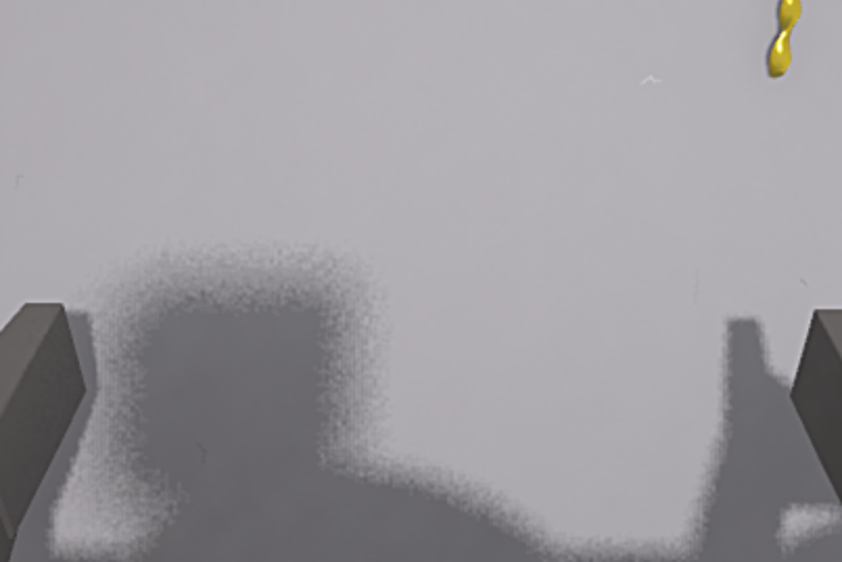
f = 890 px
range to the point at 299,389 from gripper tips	3 centimeters
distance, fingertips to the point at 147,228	6 centimeters
